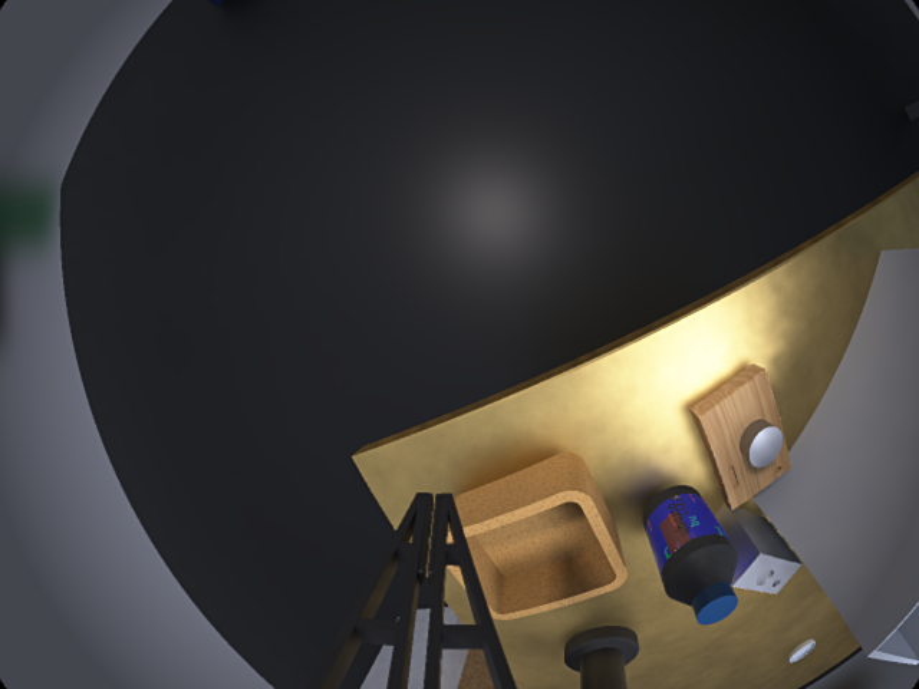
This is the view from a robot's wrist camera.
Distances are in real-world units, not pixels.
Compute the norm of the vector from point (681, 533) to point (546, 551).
12.6 centimeters

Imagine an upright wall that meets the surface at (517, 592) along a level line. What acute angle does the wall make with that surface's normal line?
90 degrees

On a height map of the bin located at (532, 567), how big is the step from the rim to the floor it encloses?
5.0 centimeters

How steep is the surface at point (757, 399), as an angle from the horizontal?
0 degrees

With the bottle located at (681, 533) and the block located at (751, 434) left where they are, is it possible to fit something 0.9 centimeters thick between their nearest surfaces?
yes

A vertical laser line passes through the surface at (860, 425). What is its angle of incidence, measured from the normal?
90 degrees

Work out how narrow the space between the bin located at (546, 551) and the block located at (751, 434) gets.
9.6 centimeters

